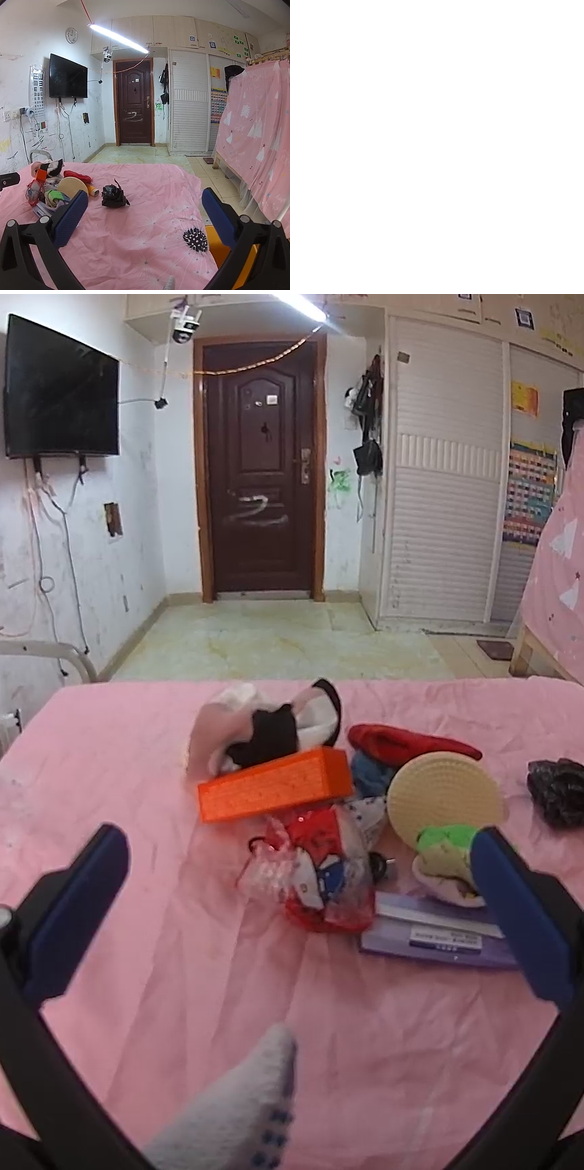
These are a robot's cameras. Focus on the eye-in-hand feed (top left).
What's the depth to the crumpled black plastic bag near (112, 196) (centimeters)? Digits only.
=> 22.3
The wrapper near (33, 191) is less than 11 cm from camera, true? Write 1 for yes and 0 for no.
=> 0
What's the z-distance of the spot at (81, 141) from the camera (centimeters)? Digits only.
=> 209.9
